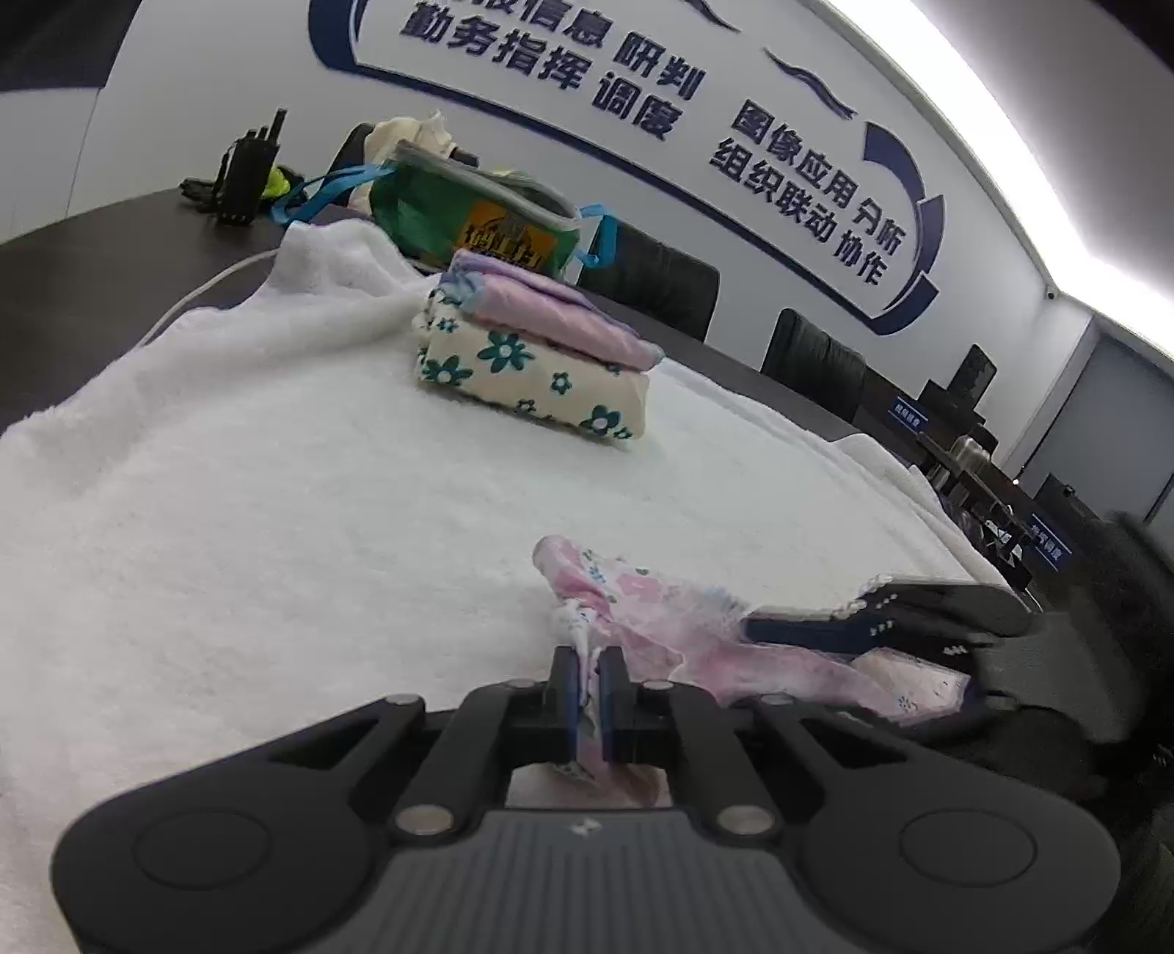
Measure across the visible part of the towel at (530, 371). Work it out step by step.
True span ≈ 5.0 cm
Edges: (515, 411), (542, 342)
Span in the image = sqrt((542 - 515)^2 + (411 - 342)^2) = 74 px
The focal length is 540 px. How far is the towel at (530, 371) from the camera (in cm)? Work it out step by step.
Distance from the camera = focal length * true span / span in the image = 540 * 5.0 / 74 = 36.5 cm
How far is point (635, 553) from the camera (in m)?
0.293
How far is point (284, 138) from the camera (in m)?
1.681
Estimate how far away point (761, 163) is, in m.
2.252
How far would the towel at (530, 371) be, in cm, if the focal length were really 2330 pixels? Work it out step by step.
Distance from the camera = focal length * true span / span in the image = 2330 * 5.0 / 74 = 157.4 cm
